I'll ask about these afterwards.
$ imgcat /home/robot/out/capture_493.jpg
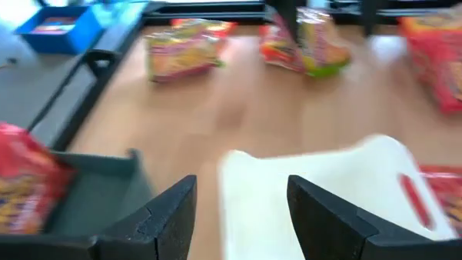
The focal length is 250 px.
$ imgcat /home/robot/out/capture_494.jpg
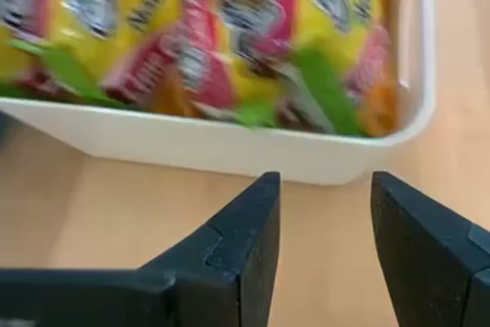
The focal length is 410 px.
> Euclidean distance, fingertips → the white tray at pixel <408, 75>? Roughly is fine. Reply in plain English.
Distance is 96 millimetres.
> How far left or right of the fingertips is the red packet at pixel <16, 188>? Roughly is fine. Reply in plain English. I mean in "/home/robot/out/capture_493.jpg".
Maybe 260 millimetres to the left.
